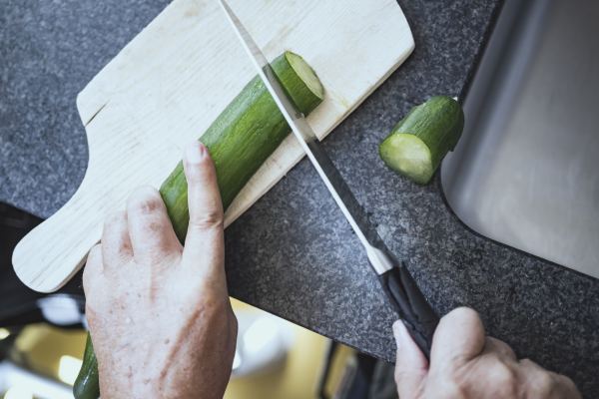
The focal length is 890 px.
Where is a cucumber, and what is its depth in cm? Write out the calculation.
Pixel: (246, 135)
Edge pixels: (170, 216), (307, 65)
Size in pixels = sqrt((307 - 170)^2 + (216 - 65)^2) = 204 px
Physical size ≈ 14.0 cm
Distance from the camera = focal length * physical size / size in pixels = 890 * 14.0 / 204 = 61.1 cm
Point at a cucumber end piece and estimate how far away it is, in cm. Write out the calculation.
Pixel: (407, 157)
Edge pixels: (385, 139), (431, 176)
Size in pixels = sqrt((431 - 385)^2 + (176 - 139)^2) = 59 px
Physical size ≈ 4.0 cm
Distance from the camera = focal length * physical size / size in pixels = 890 * 4.0 / 59 = 60.3 cm
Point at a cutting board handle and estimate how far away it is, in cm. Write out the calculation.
Pixel: (65, 232)
Edge pixels: (25, 283), (98, 193)
Size in pixels = sqrt((98 - 25)^2 + (283 - 193)^2) = 116 px
Physical size ≈ 8.2 cm
Distance from the camera = focal length * physical size / size in pixels = 890 * 8.2 / 116 = 62.9 cm
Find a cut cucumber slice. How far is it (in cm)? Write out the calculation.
Pixel: (423, 139)
Edge pixels: (394, 170), (456, 102)
Size in pixels = sqrt((456 - 394)^2 + (170 - 102)^2) = 92 px
Physical size ≈ 6.2 cm
Distance from the camera = focal length * physical size / size in pixels = 890 * 6.2 / 92 = 60.0 cm
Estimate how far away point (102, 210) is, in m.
0.628
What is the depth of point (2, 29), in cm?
67.1
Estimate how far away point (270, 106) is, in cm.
60.6
